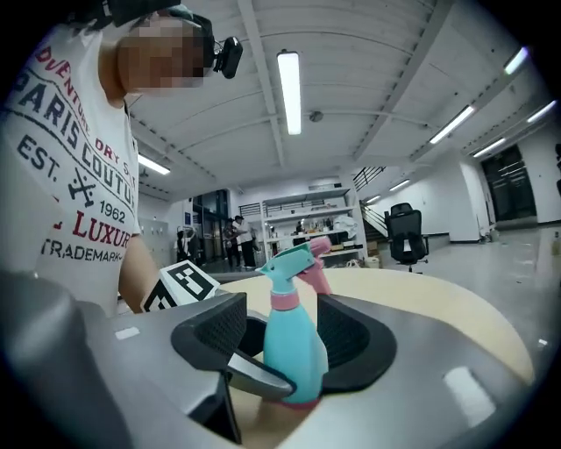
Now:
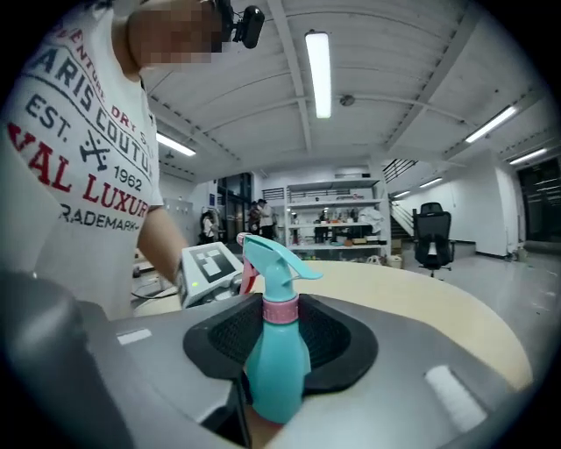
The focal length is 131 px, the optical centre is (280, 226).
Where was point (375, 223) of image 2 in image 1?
[350, 229]
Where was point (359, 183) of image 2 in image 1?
[332, 193]
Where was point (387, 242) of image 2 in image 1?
[363, 245]
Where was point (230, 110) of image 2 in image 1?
[204, 128]
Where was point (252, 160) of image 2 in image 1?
[227, 177]
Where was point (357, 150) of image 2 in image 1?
[327, 162]
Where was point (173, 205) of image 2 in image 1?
[148, 226]
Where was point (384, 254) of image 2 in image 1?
[362, 257]
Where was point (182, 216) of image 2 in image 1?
[157, 237]
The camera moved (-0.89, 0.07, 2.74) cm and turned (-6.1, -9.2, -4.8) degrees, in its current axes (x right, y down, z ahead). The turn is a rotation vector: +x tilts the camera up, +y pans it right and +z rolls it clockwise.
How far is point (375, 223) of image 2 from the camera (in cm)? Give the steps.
Same point in image 1: (350, 229)
Lens distortion: too large to triangulate
Depth by eye ≈ 207.0 cm
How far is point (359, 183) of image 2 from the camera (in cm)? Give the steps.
Same point in image 1: (332, 193)
Lens distortion: too large to triangulate
Depth by eye ≈ 234.9 cm
